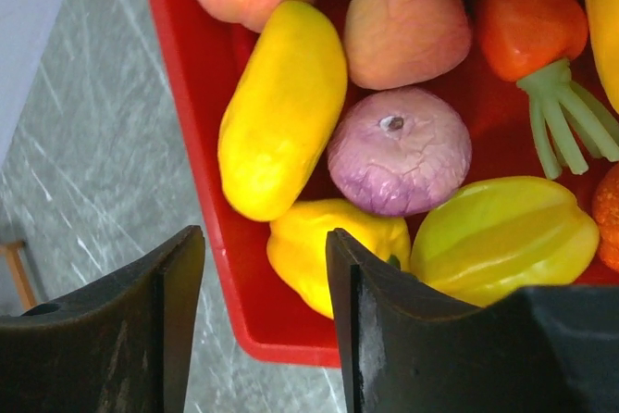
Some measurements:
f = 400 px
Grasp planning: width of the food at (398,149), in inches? 2.7 inches or so.
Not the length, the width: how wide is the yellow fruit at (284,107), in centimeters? Something like 5.7 centimeters.
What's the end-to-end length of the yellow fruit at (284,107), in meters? It measures roughly 0.117 meters.
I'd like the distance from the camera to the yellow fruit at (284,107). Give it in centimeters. The depth is 20.6 centimeters.
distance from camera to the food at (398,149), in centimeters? Somewhere near 19.6 centimeters.
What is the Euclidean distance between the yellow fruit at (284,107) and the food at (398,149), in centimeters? approx 6.1 centimeters
